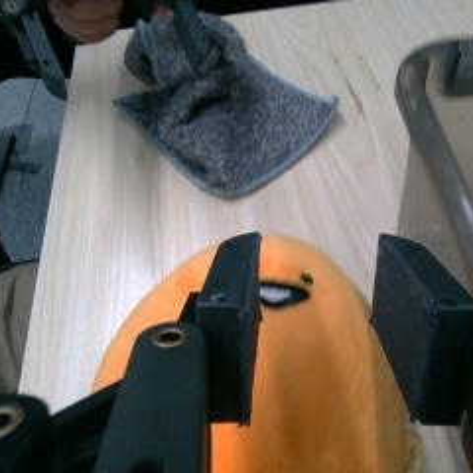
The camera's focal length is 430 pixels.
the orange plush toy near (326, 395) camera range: 0.14 m
